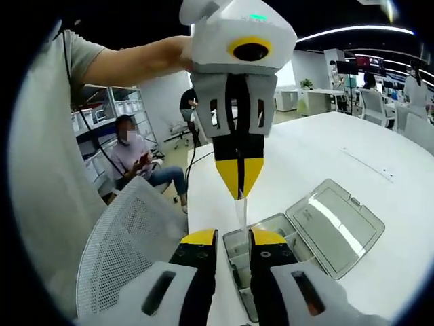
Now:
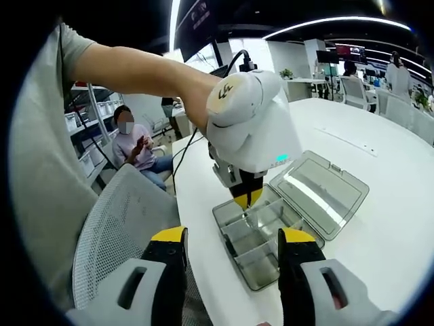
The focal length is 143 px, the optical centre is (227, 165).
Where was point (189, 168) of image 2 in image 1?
[203, 182]
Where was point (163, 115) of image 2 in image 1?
[182, 119]
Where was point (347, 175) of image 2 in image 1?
[365, 210]
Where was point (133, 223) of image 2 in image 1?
[141, 239]
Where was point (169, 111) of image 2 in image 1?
[187, 115]
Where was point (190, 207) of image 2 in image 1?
[200, 225]
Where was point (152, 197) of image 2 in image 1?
[162, 212]
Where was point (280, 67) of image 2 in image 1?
[300, 77]
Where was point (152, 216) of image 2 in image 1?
[160, 233]
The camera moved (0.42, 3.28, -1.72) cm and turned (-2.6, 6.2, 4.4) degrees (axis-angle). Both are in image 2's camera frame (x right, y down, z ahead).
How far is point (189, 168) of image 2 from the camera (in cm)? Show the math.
Match in image 1: (203, 182)
Lens distortion: small
With the camera's turn undone = (203, 182) rotated by (2.6, -6.2, -4.4) degrees = (188, 178)
Shift in y = 178 - 168 = 10 px
Pixels from centre = 178 - 165 = 13 px
Depth = (focal length * move down - pixels from centre * move ahead) / shift = (143 * 3.28 - 13 * (-1.72)) / 10 = (469.04 - (-22.36)) / 10 = 491.4 / 10 = 49.1 cm
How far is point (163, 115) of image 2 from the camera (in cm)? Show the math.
Match in image 1: (182, 119)
Lens distortion: too large to triangulate
Depth by eye ≈ 351.8 cm
